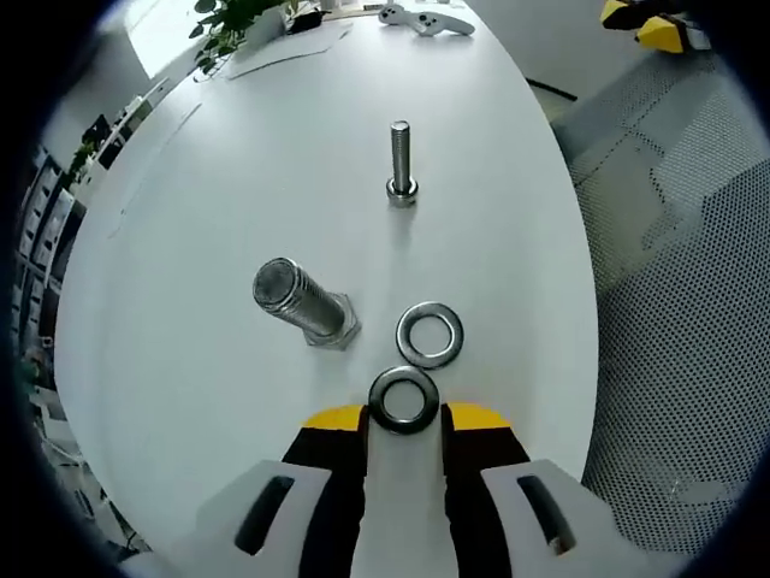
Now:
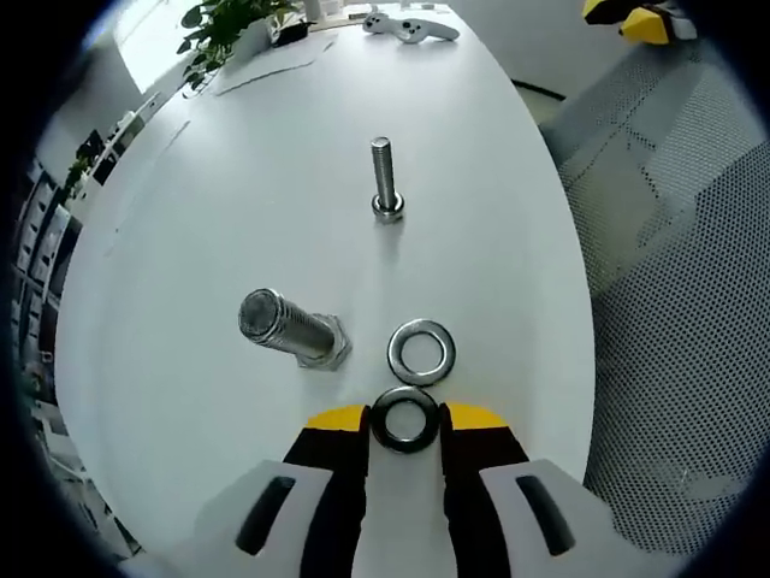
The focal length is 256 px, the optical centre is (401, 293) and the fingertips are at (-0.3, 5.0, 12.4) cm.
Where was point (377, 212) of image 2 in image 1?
[391, 195]
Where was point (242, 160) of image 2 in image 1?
[254, 143]
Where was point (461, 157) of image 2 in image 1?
[474, 146]
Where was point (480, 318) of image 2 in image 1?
[488, 305]
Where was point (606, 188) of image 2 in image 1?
[614, 189]
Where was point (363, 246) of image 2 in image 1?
[375, 229]
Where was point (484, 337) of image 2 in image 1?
[489, 327]
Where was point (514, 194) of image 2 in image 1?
[524, 186]
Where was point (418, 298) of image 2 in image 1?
[427, 282]
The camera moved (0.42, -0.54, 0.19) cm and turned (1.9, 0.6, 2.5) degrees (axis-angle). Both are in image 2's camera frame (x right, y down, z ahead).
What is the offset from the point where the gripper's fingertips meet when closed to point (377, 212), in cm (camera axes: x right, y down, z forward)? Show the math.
Match in image 1: (391, 195)
Lens distortion: small
Corrected for the turn = (391, 195) rotated by (-1.9, -0.6, -2.5) degrees = (384, 205)
Disparity in x = 384 - 377 = 7 px, too small to triangulate
Depth by eye ≈ 15.1 cm
Right of the camera ≈ -1.5 cm
Down from the camera ≈ -5.0 cm
From the fingertips = (right, down, depth) - fingertips = (-1.5, -5.0, 15.1) - (-0.3, 5.0, 12.4) = (-1.2, -10.0, 2.7) cm
Would closing now pinch that exact spot? no
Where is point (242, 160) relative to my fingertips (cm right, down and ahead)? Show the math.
Match in image 1: (254, 143)
Lens distortion: too large to triangulate
Depth by eye ≈ 19.7 cm
Right of the camera ≈ -16.2 cm
Down from the camera ≈ -13.5 cm
From the fingertips = (right, down, depth) - fingertips = (-16.2, -13.5, 19.7) - (-0.3, 5.0, 12.4) = (-15.9, -18.5, 7.3) cm
Would closing now pinch that exact spot? no
